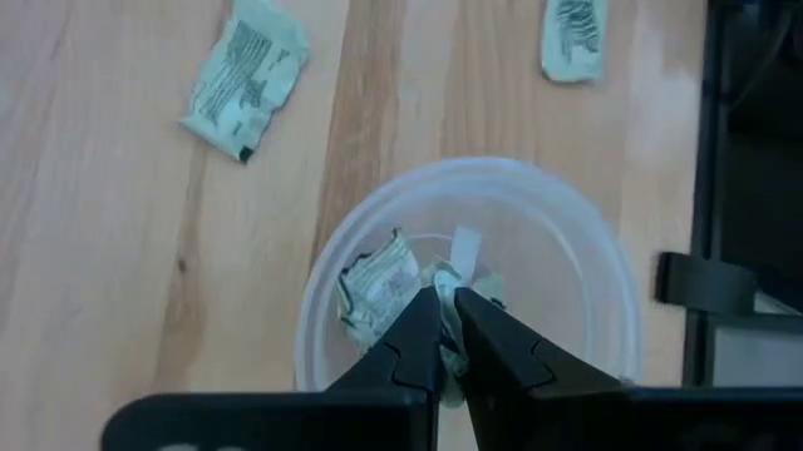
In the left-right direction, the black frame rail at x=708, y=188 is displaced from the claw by 14.5 centimeters right.
